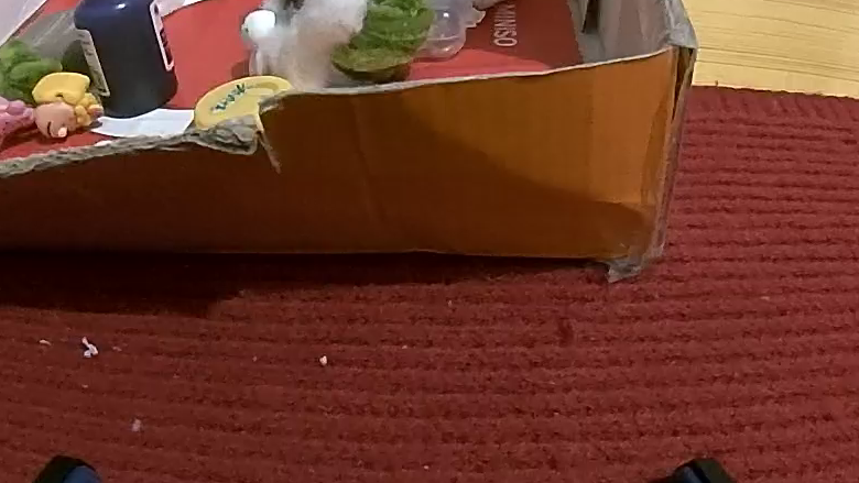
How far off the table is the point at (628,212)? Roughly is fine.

2 cm

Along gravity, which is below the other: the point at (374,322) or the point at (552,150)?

The point at (374,322)

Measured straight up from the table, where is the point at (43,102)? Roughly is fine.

2 cm

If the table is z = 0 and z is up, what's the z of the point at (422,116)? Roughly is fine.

5 cm

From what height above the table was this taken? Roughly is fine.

11 cm

